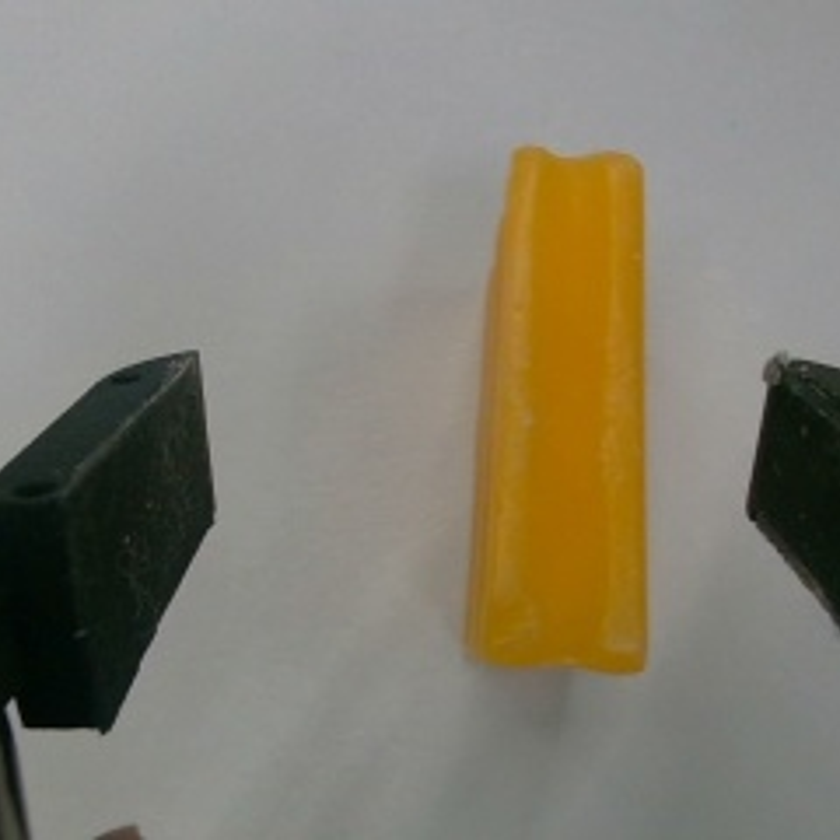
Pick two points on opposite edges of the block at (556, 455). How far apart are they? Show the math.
Physical span ≈ 10.9 cm
Endpoints: (556, 155), (556, 666)
Span in the image = 666 - 155 = 511 px
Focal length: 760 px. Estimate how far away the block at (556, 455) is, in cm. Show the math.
Depth = focal length · physical span / span in the image = 760 · 10.9 / 511 = 16.2 cm
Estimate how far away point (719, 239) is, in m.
0.235
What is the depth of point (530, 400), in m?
0.151
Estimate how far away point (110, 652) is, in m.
0.079
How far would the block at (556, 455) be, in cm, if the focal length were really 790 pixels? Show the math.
Depth = focal length · physical span / span in the image = 790 · 10.9 / 511 = 16.9 cm
